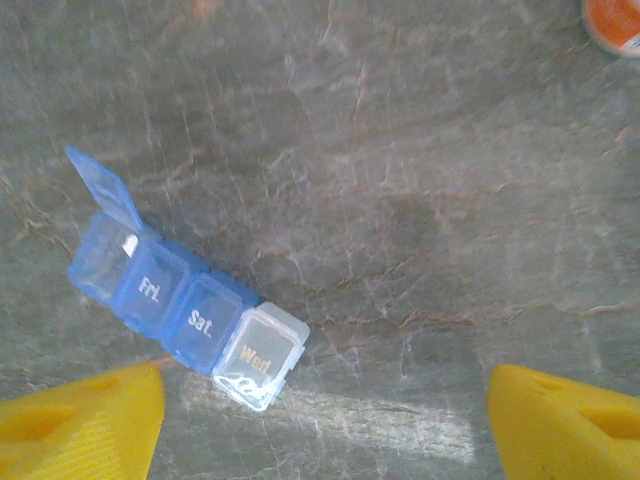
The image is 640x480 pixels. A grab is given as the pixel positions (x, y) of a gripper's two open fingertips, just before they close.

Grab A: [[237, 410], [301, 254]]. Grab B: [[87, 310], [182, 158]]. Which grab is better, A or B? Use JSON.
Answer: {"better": "B", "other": "off_balance"}

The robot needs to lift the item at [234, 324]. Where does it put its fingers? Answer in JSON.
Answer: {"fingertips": [[159, 350], [223, 242]]}

